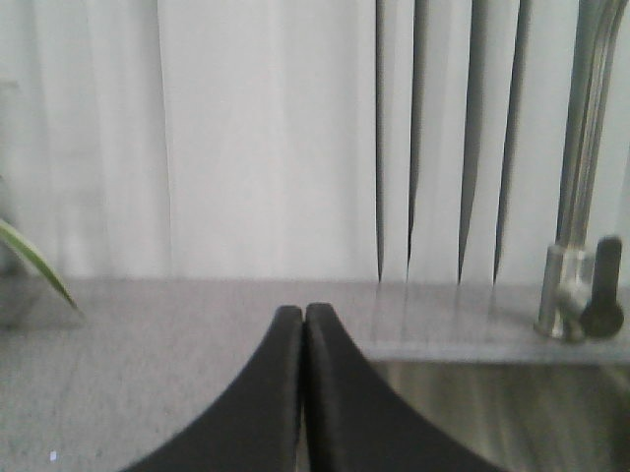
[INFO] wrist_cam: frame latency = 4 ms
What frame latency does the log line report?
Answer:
The log line reports a frame latency of 4 ms.
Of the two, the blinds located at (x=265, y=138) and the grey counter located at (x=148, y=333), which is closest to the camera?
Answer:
grey counter
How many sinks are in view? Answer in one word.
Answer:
One
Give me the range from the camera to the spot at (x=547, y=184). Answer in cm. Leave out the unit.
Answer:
62.6
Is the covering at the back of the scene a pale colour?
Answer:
Yes, it is a pale white or light grey.
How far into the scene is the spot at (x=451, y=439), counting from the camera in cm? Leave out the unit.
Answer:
6.6
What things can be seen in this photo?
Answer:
There are pale vertical blinds, a speckled grey counter, a metal sink and tap, part of a green leaf-like object, and a dark gripper at the bottom.
